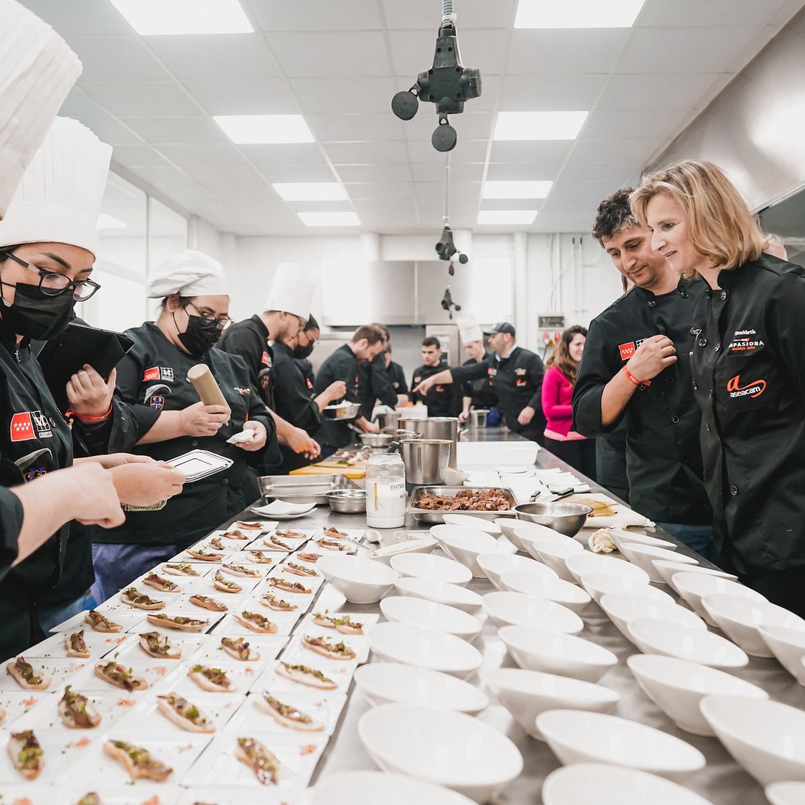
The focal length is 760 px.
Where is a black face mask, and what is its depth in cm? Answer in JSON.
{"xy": [36, 312], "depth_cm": 129.9}
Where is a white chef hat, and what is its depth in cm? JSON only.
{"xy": [58, 191], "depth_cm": 140.4}
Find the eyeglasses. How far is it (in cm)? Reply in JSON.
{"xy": [59, 281], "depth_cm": 133.0}
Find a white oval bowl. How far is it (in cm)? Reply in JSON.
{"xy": [785, 741], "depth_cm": 80.2}
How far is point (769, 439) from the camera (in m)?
1.582
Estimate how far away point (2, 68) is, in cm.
105.6
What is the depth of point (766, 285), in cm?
158.0
